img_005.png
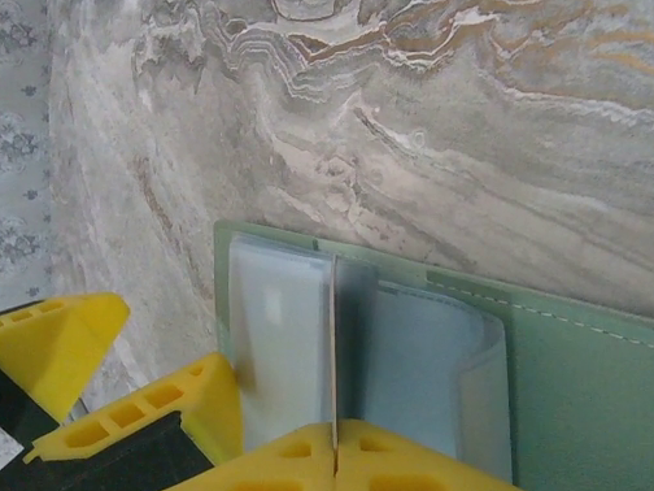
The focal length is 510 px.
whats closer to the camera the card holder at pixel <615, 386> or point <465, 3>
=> I'd say the card holder at pixel <615, 386>.
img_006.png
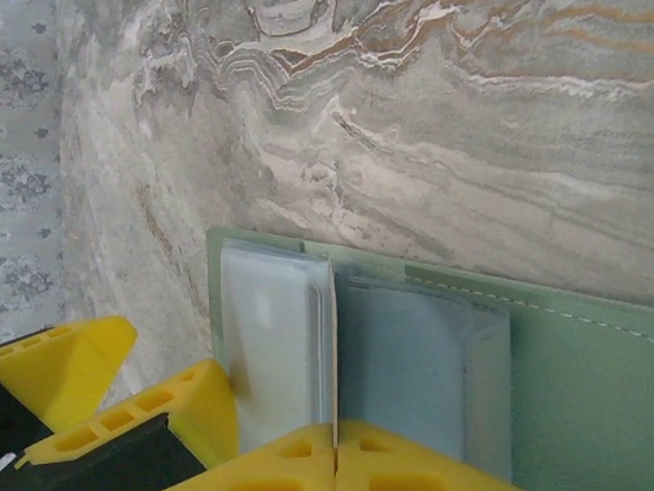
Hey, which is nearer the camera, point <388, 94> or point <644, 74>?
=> Point <644, 74>, I think.
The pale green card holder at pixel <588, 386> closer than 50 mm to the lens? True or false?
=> False.
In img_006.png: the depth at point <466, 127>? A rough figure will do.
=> Point <466, 127> sits about 103 mm away.
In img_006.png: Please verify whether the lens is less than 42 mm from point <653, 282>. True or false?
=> False.
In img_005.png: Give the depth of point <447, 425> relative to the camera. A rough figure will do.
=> Estimated at 107 mm.
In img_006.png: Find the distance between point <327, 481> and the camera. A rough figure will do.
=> That's 69 mm.
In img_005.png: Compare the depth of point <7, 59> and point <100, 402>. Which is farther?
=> Point <7, 59>, it's more distant.
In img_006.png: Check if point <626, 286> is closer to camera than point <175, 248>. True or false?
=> True.
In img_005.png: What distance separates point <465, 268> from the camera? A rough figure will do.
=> Looks like 109 mm.
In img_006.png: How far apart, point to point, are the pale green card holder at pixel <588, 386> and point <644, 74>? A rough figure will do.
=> Close to 50 mm.
